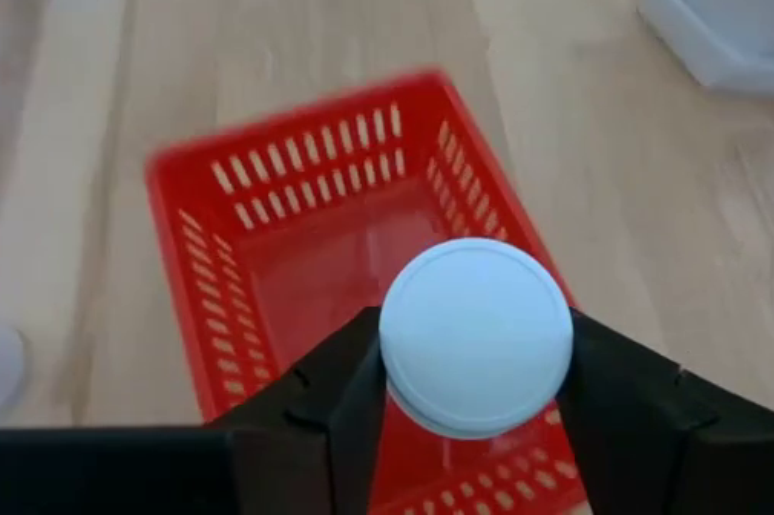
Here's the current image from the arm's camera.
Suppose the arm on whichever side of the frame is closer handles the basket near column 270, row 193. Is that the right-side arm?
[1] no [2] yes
[1] no
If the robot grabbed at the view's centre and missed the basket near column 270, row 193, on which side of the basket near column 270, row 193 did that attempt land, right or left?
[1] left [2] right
[2] right
